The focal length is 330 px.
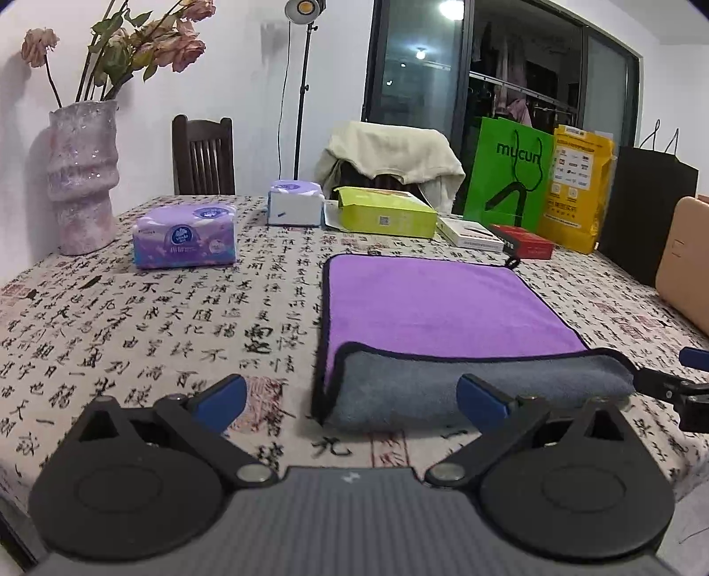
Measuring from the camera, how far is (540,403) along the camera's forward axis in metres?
0.085

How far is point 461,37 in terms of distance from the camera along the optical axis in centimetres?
167.1

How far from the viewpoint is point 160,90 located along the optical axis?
26.11 inches

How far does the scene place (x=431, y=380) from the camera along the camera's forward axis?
0.725 ft

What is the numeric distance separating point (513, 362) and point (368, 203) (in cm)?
40.3

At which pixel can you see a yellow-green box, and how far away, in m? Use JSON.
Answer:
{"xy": [385, 212], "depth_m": 0.576}

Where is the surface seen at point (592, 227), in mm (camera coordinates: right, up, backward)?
(619, 175, -679)

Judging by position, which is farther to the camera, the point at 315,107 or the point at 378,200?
the point at 315,107

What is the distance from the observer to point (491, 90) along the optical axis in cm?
264.1

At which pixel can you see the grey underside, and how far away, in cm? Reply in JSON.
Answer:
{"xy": [443, 394], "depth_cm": 21.1}

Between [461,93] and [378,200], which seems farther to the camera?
[461,93]

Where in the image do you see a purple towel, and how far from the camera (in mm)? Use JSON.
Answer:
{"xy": [434, 301], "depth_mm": 366}

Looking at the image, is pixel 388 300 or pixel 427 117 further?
pixel 427 117

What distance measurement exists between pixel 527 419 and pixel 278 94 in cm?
200.0

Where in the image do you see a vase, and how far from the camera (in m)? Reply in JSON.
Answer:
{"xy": [82, 177], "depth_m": 0.352}

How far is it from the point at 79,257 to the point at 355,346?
477mm

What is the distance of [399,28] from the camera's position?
169.0 centimetres

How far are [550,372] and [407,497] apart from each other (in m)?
0.240

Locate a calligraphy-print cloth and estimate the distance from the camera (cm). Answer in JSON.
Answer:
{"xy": [177, 319], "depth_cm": 28.6}

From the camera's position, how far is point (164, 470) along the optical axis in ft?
0.173

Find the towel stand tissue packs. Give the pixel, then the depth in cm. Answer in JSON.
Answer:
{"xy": [186, 236], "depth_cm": 36.8}

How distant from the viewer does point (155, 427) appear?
0.254 feet

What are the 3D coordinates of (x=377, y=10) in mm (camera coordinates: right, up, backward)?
(164, 1891, -1592)
